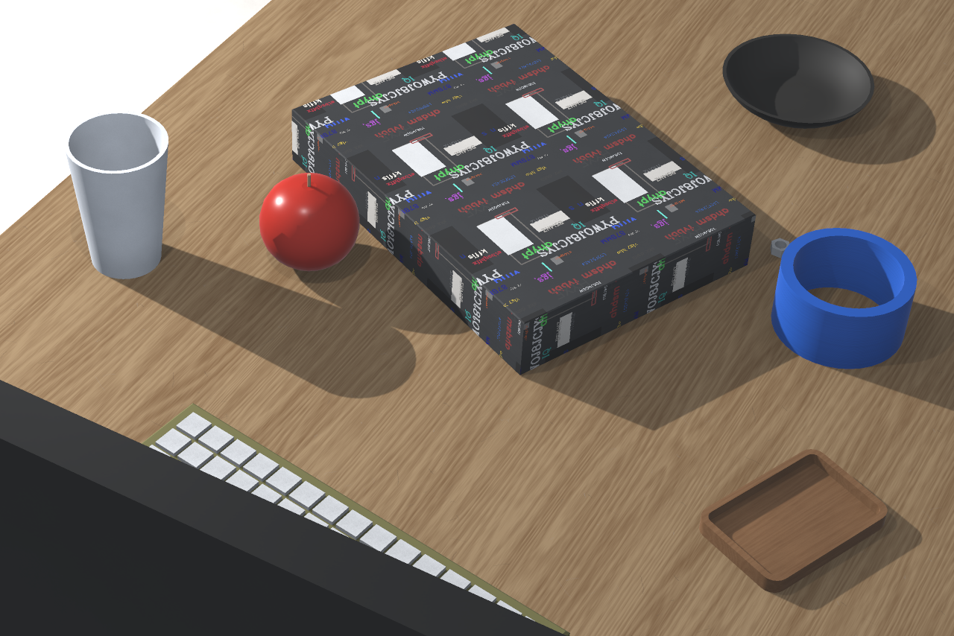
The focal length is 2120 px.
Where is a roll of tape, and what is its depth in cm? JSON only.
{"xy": [852, 272], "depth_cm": 149.4}
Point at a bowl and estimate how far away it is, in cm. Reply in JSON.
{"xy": [797, 80], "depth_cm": 168.5}
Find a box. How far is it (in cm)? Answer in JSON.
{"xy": [522, 194], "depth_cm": 149.2}
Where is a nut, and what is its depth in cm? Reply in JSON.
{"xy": [777, 246], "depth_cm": 153.5}
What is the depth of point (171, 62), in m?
2.799
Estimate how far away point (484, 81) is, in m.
1.591
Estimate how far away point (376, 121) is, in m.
1.547
